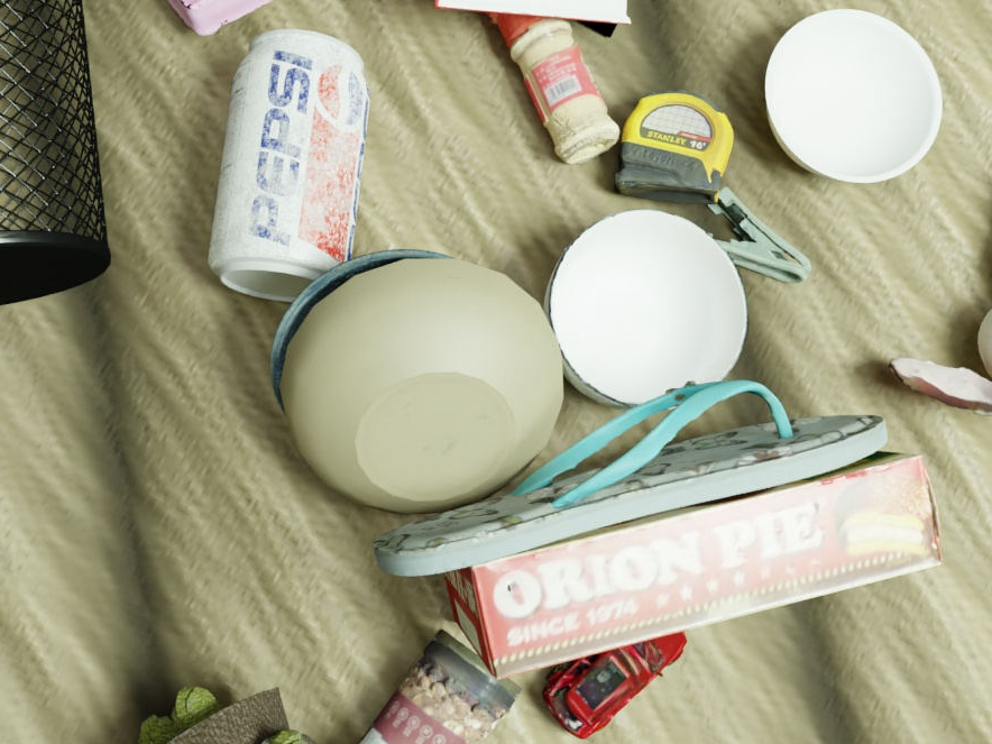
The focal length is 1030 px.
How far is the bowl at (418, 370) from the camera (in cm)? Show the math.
Opposite edges: (273, 384), (562, 384)
Actual size parallel to the image plane ≈ 15.0 cm
Size in pixels = 562 − 273 = 289 px
Distance from the camera = focal length × actual size / size in pixels = 1030 × 15.0 / 289 = 53.5 cm
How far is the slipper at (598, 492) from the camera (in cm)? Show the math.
Opposite edges: (375, 550), (882, 418)
Actual size parallel to the image plane ≈ 26.5 cm
Size in pixels = √((882 − 375)² + (550 − 418)²) = 524 px
Distance from the camera = focal length × actual size / size in pixels = 1030 × 26.5 / 524 = 52.1 cm
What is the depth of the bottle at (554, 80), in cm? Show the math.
Opposite edges: (519, 15), (589, 160)
Actual size parallel to the image plane ≈ 9.8 cm
Size in pixels = √((589 − 519)² + (160 − 15)²) = 161 px
Distance from the camera = focal length × actual size / size in pixels = 1030 × 9.8 / 161 = 62.7 cm
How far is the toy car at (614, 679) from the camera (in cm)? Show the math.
Opposite edges: (573, 735), (683, 633)
Actual size parallel to the image plane ≈ 8.5 cm
Size in pixels = √((683 − 573)² + (735 − 633)²) = 150 px
Distance from the camera = focal length × actual size / size in pixels = 1030 × 8.5 / 150 = 58.4 cm
